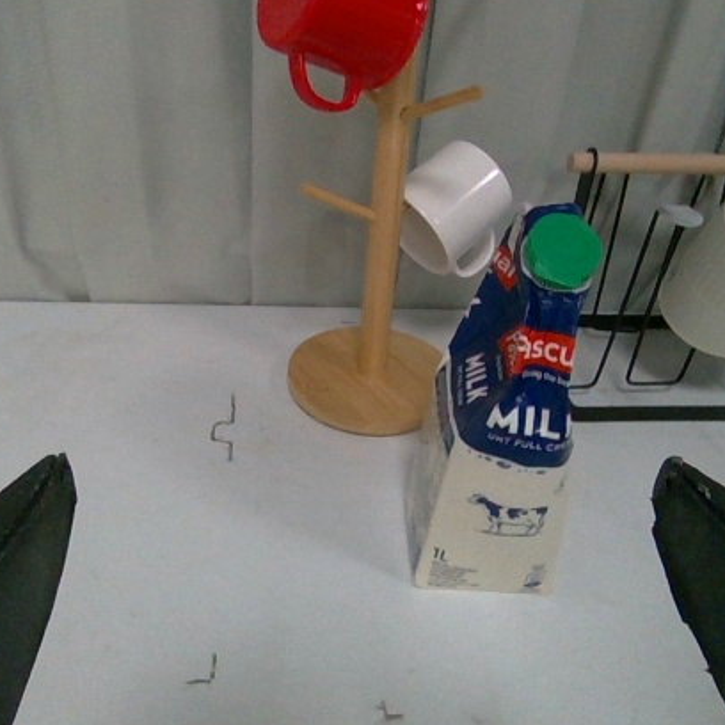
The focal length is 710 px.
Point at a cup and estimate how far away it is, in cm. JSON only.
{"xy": [457, 194], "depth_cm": 46.6}
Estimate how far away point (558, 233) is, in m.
0.29
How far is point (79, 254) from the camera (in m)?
0.60
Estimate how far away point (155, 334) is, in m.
0.60
